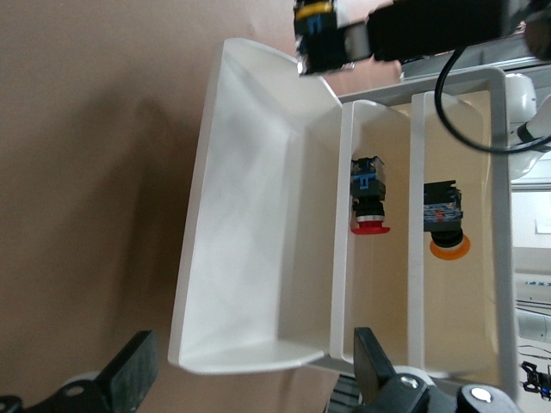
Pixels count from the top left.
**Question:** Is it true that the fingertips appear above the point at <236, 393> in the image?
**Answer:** Yes.

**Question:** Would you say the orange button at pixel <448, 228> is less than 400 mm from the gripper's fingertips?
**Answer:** Yes.

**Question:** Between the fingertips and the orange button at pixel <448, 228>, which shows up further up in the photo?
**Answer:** The orange button at pixel <448, 228>.

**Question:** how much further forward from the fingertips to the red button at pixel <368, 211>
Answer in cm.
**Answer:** 17.7

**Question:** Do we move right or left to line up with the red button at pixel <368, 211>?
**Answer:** right

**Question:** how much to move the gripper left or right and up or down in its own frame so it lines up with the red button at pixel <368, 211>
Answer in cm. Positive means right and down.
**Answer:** (10.0, -4.6)

